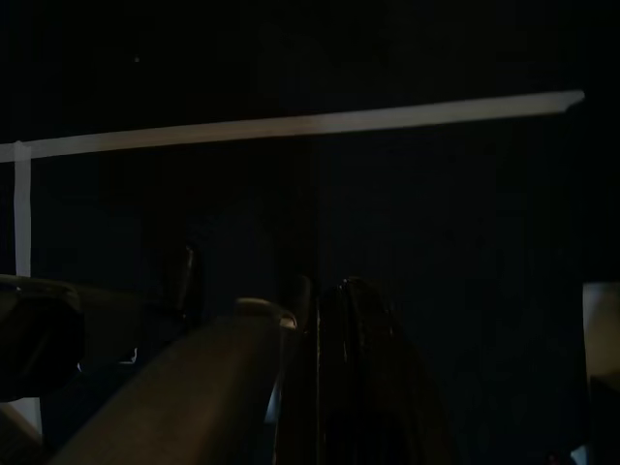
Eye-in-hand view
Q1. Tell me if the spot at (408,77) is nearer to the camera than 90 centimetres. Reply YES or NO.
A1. YES

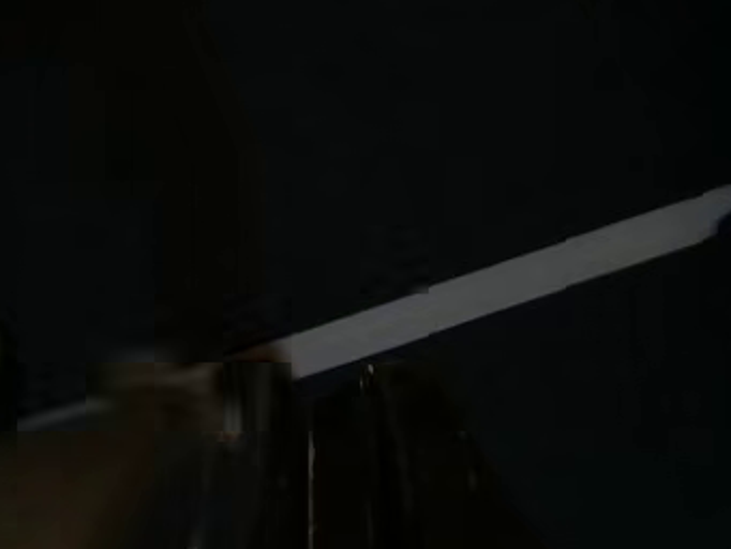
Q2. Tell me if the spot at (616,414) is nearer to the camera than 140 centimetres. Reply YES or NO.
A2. YES

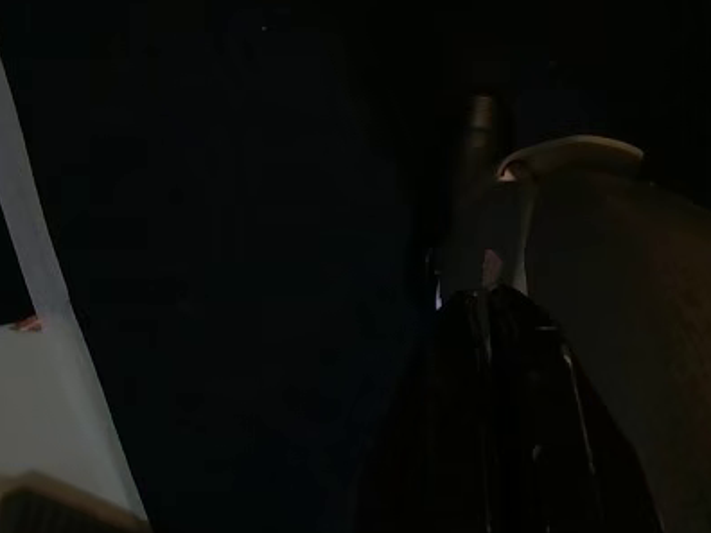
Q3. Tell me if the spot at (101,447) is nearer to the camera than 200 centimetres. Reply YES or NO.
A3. YES

